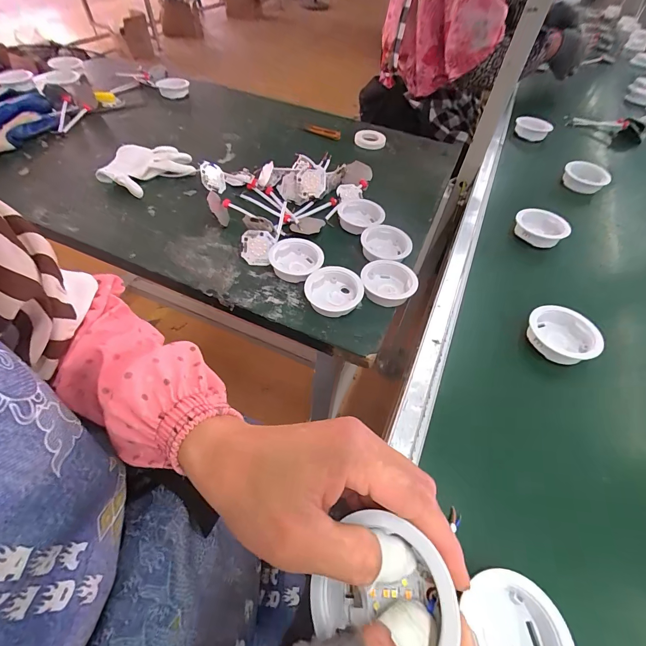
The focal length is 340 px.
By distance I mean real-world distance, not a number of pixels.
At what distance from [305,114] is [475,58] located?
16.18 inches

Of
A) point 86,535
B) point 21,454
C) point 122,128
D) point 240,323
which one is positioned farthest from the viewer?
point 122,128

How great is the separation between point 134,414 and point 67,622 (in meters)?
0.121

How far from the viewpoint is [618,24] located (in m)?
1.504

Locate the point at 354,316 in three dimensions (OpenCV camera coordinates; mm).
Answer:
(40, -8, 428)

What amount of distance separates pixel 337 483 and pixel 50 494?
15.6 centimetres

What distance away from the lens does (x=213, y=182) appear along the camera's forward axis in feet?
1.838

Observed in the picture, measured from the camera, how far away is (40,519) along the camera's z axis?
18.0 cm

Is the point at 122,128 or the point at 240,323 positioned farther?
the point at 122,128

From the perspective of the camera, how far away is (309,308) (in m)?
0.431

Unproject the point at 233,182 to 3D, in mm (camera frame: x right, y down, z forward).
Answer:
(-155, -244, 583)

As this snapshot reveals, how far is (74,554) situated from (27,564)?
0.035 meters

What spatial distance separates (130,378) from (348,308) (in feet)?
0.832

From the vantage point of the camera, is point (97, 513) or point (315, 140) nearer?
point (97, 513)

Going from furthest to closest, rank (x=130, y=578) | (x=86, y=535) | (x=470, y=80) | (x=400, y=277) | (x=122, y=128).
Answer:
(x=470, y=80)
(x=122, y=128)
(x=400, y=277)
(x=130, y=578)
(x=86, y=535)

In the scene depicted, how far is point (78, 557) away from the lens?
0.207 metres

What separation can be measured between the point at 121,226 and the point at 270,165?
25.3 cm

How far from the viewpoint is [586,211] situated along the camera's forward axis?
661 mm

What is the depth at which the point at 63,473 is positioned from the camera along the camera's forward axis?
0.621 feet

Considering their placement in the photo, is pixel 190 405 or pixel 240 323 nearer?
pixel 190 405

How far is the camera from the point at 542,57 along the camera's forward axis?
2.742 feet

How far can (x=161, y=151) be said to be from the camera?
1.933ft

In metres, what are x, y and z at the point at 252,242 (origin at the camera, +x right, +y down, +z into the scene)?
(-0.098, -0.113, 0.469)
